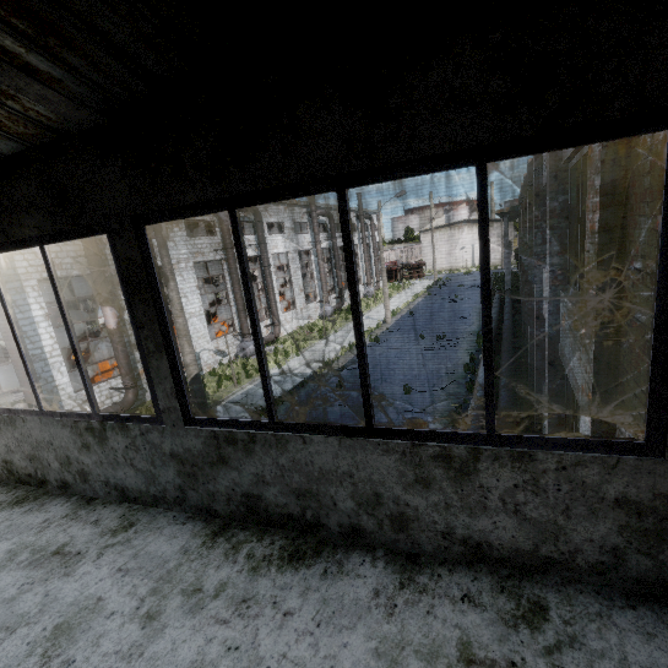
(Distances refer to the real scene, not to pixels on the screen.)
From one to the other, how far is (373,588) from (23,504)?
3.54m

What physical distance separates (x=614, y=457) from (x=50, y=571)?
373 cm

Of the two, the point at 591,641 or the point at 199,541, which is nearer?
the point at 591,641

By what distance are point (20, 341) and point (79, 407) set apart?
17557 millimetres

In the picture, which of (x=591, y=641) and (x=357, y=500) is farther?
(x=357, y=500)

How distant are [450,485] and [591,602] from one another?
0.91m

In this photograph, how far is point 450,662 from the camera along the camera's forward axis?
1.78m

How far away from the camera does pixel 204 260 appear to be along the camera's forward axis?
2608cm

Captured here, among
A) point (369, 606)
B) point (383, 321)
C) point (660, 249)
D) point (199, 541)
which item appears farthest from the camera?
point (383, 321)

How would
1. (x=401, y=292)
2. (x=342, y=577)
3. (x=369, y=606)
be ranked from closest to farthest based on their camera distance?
1. (x=369, y=606)
2. (x=342, y=577)
3. (x=401, y=292)

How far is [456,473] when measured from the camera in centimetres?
222

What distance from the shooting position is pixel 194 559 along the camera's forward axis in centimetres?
274

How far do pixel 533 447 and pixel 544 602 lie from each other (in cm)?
84

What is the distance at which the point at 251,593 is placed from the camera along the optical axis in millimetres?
2370

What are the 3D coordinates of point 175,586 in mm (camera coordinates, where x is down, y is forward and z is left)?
(1636, 2527, 1016)

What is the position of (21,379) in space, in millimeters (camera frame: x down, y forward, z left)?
(1754, 15501, 11757)

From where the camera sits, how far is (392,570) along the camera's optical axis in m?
2.36

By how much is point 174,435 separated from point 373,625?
1.96 m

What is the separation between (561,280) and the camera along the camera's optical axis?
721cm

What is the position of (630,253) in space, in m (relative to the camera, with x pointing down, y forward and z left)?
(-0.63, 2.96, -2.32)

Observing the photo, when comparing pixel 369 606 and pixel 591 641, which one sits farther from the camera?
pixel 369 606

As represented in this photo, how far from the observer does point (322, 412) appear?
54.9 ft

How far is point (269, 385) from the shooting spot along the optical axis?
2646 millimetres
